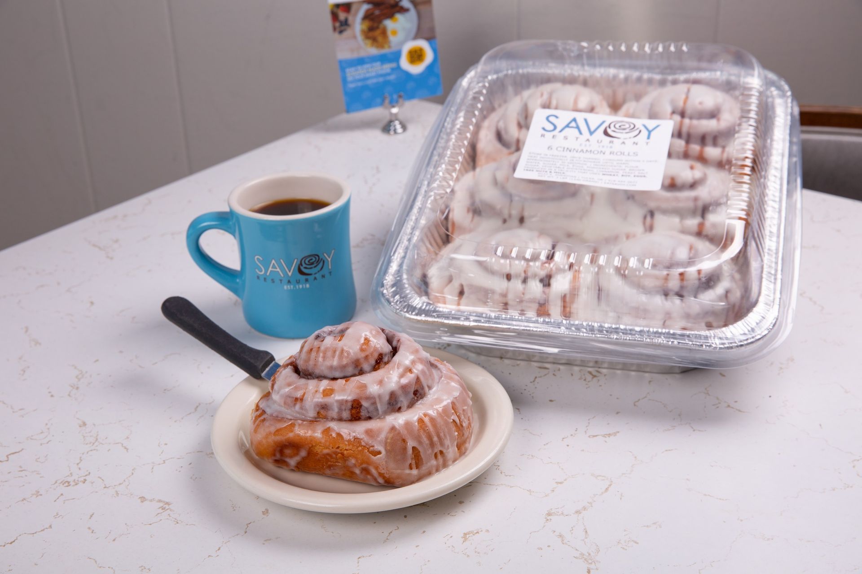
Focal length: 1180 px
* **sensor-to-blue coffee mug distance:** 77 cm
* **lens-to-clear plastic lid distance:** 80 cm
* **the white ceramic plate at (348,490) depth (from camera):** 67 cm
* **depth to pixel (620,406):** 75 cm
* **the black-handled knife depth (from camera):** 75 cm
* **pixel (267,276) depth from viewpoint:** 78 cm
